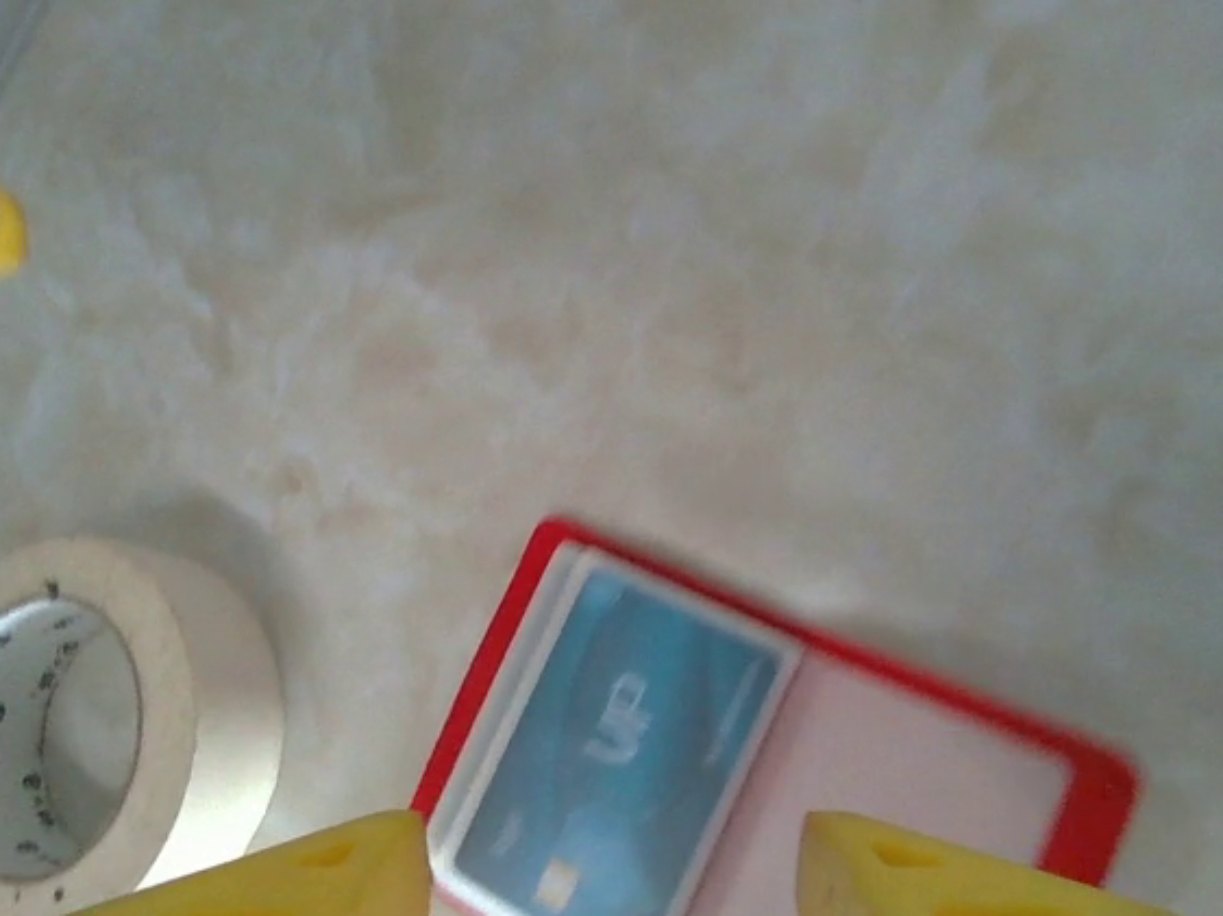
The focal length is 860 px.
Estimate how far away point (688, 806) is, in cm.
20.6
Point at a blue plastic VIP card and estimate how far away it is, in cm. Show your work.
Pixel: (636, 723)
Edges: (501, 728), (720, 826)
Size in pixels = √((720 − 501)² + (826 − 728)²) = 240 px
True size ≈ 6.2 cm
Depth = focal length × true size ÷ size in pixels = 860 × 6.2 ÷ 240 = 22.2 cm
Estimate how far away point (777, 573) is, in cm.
22.5
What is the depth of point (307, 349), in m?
0.29
